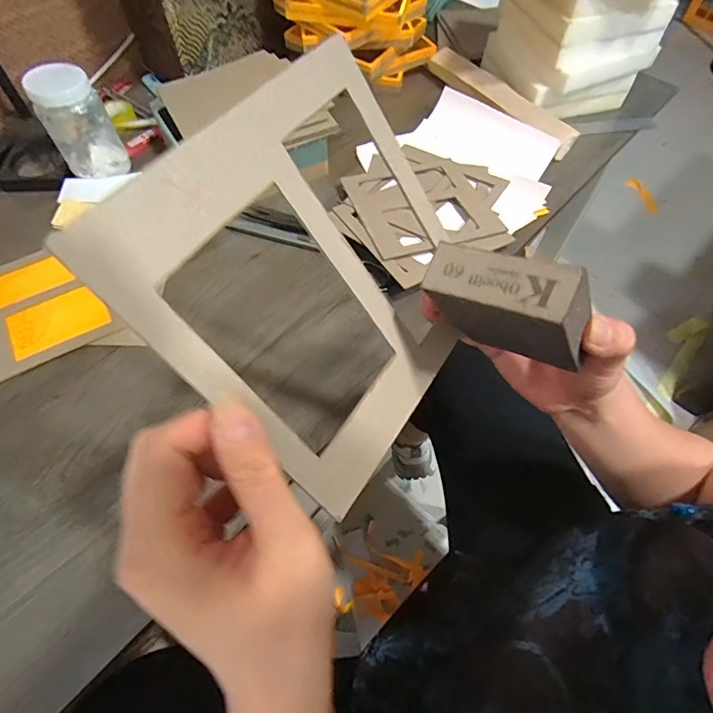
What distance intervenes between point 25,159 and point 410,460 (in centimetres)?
83.0

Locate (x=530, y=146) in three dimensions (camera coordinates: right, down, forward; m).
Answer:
(0.250, -0.300, 0.642)

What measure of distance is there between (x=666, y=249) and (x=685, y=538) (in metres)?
1.708

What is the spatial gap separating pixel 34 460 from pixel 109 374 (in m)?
0.107

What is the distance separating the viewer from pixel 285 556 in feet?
0.543

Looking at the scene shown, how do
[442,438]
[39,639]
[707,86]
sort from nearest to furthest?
[39,639] → [442,438] → [707,86]

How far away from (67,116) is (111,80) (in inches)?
10.94

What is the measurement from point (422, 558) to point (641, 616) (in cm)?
89.5

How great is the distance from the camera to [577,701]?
0.224 m

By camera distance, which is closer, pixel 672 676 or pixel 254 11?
pixel 672 676

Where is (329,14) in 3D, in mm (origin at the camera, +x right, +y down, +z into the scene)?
(-38, -483, 633)

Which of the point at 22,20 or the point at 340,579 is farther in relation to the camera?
the point at 340,579

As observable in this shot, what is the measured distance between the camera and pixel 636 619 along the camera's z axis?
233mm

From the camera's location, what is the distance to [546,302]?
187 mm

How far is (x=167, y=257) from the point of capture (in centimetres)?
16.7

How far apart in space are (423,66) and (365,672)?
0.869 meters

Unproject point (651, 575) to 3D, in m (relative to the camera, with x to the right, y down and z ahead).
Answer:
(0.160, 0.119, 0.244)

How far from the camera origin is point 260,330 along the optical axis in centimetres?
52.9

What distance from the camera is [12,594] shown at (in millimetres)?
375

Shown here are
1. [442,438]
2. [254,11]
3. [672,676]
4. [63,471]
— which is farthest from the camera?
[254,11]

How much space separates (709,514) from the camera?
26.3 cm

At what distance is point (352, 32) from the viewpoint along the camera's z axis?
65.3cm

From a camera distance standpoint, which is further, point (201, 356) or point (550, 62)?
point (550, 62)
